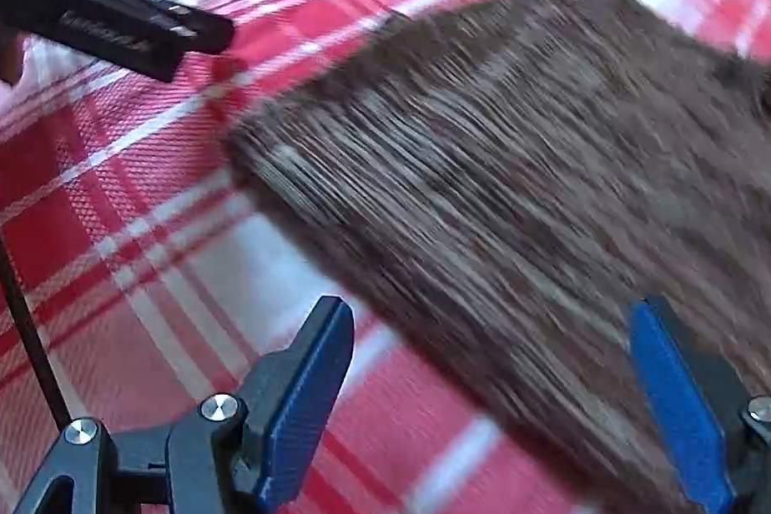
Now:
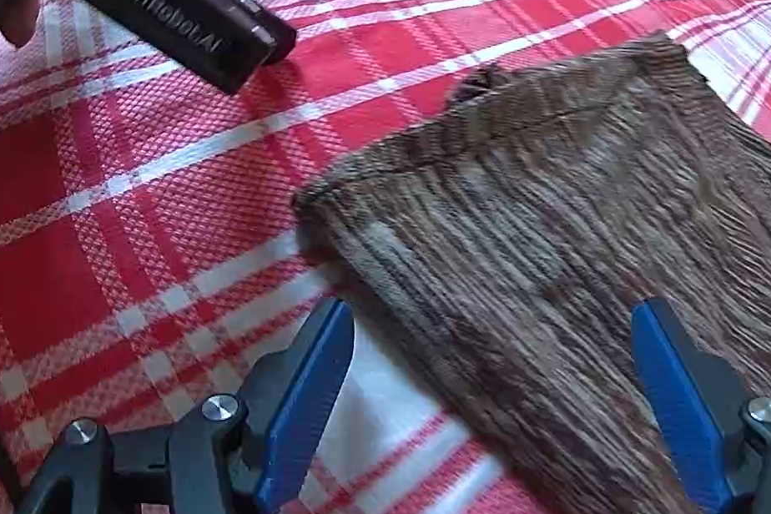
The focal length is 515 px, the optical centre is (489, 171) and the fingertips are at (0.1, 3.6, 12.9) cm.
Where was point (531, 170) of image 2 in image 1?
[424, 88]
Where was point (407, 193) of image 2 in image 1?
[314, 122]
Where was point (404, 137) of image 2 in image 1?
[312, 81]
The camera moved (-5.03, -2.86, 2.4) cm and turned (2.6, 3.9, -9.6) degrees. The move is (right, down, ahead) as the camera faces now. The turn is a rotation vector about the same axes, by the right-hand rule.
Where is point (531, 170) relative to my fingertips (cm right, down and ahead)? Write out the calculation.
Same point in image 1: (424, 88)
Lens distortion: small
With the camera's turn undone = (424, 88) rotated by (-2.6, -3.9, 9.6) degrees = (402, 98)
Parallax in x = 402 − 531 = -129 px
Pixels from centre = 402 − 489 = -87 px
Depth = (focal length × move right − pixels from centre × move ahead) ÷ parallax = (515 × (-5.03) − (-87) × 2.4) ÷ (-129) = (-2590.45 − (-208.8)) ÷ (-129) = -2381.65 ÷ (-129) = 18.5 cm
Right of the camera = (x − centre x) × depth ÷ focal length = (531 − 489) × 18.5 ÷ 515 = 1.5 cm
Down from the camera = (y − centre y) × depth ÷ focal length = (170 − 171) × 18.5 ÷ 515 = 0.0 cm
From the fingertips = (right, down, depth) − fingertips = (1.5, 0.0, 18.5) − (0.1, 3.6, 12.9) = (1.4, -3.6, 5.6) cm
Would closing now pinch that exact spot? no
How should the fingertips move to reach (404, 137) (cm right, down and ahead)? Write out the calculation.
Same point in image 1: (312, 81)
Lens distortion: too large to triangulate
Estimated depth ≈ 16.7 cm
Right of the camera = (x − centre x) × depth ÷ focal length = (404 − 489) × 16.7 ÷ 515 = -2.8 cm
Down from the camera = (y − centre y) × depth ÷ focal length = (137 − 171) × 16.7 ÷ 515 = -1.1 cm
From the fingertips = (right, down, depth) − fingertips = (-2.8, -1.1, 16.7) − (0.1, 3.6, 12.9) = (-2.9, -4.7, 3.8) cm
Would closing now pinch that exact spot? no
